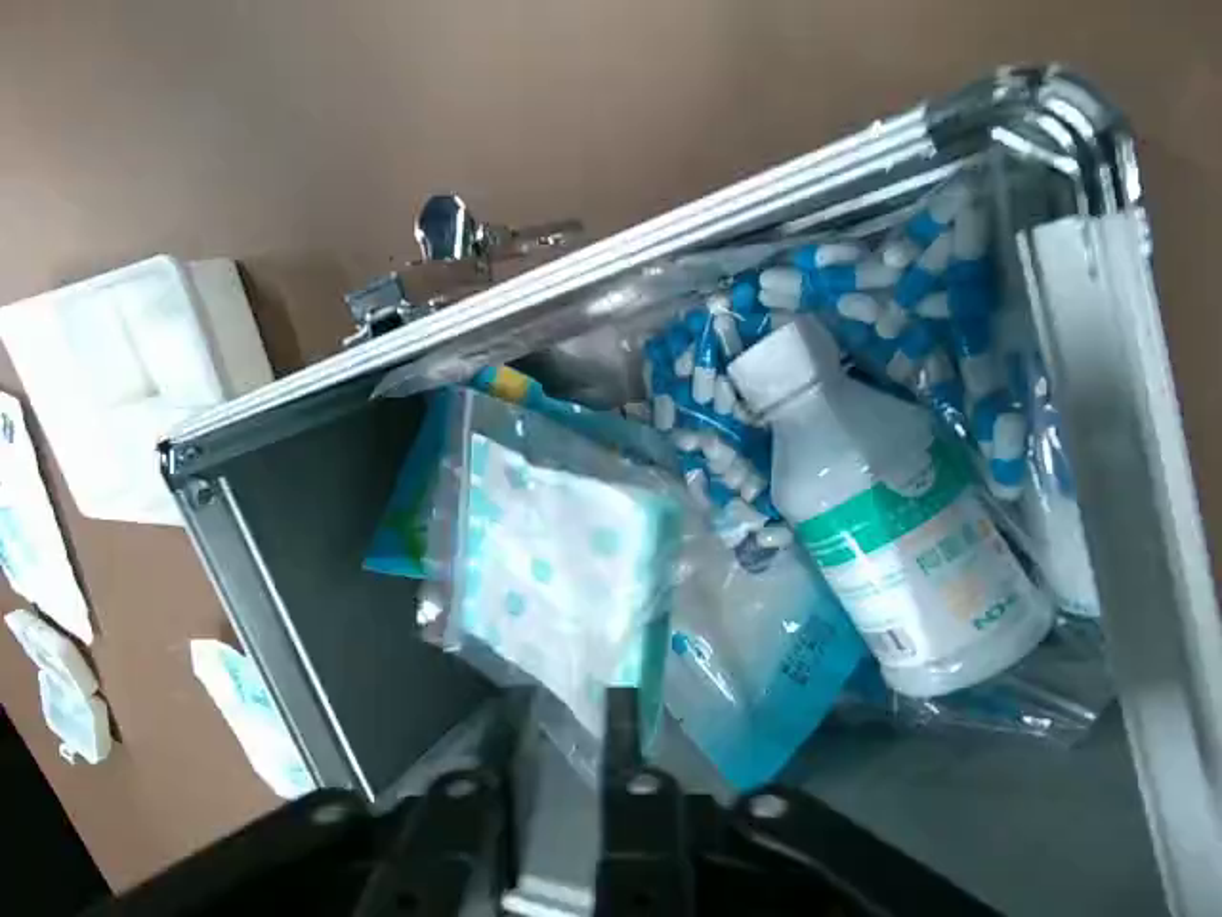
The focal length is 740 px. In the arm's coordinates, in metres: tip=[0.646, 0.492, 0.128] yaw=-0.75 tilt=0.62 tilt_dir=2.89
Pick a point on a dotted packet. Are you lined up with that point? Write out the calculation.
Dotted packet: at (545, 575)
Going straight down, the gripper lands at: (668, 620)
Offset right in the picture ≈ -0.033 m
Offset up in the picture ≈ 0.008 m
Picture right, in the arm's axes = (cos(yaw), sin(yaw)) = (cos(-0.75), sin(-0.75)) = (0.732, -0.682)
Picture up, in the arm's axes = (-sin(yaw), cos(yaw)) = (0.682, 0.732)
Move = offset right · picture right + offset up · picture up = -0.033 · (0.732, -0.682) + 0.008 · (0.682, 0.732) = (-0.019, 0.028) m
Goal = tip + move = (0.646, 0.492) + (-0.019, 0.028) = (0.627, 0.520) m
Length of the move = √((-0.019)² + 0.028²) = 0.034 m
Lined up (within 0.02 m)? 0.034 ≥ 0.02, so no
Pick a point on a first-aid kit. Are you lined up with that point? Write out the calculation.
First-aid kit: at (289, 575)
Going straight down, the gripper lands at: (668, 620)
Offset right in the picture ≈ -0.132 m
Offset up in the picture ≈ -0.018 m (measured parallel to the ground, though from here the point appears above the landing spot)
Picture right, in the arm's axes = (cos(yaw), sin(yaw)) = (cos(-0.75), sin(-0.75)) = (0.732, -0.682)
Picture up, in the arm's axes = (-sin(yaw), cos(yaw)) = (0.682, 0.732)
Move = offset right · picture right + offset up · picture up = -0.132 · (0.732, -0.682) + (-0.018) · (0.682, 0.732) = (-0.109, 0.077) m
Goal = tip + move = (0.646, 0.492) + (-0.109, 0.077) = (0.537, 0.569) m
Length of the move = √((-0.109)² + 0.077²) = 0.133 m
Lined up (within 0.02 m)? 0.133 ≥ 0.02, so no
